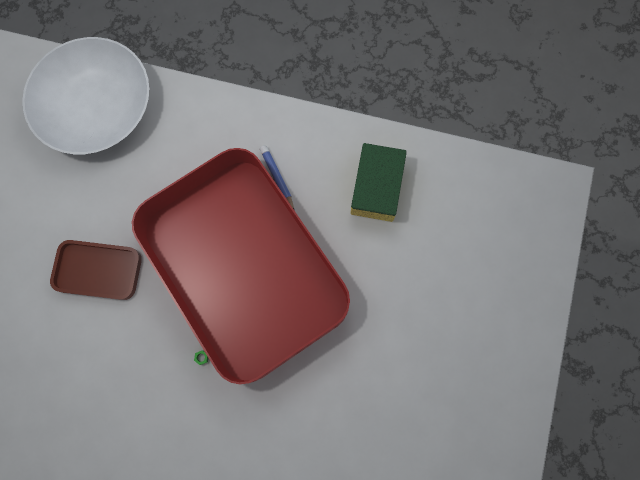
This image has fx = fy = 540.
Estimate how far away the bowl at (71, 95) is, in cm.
73.9
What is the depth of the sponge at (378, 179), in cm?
71.0
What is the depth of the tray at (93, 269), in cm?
74.3
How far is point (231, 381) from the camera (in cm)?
63.4
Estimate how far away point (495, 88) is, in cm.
169.0
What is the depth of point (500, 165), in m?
0.735
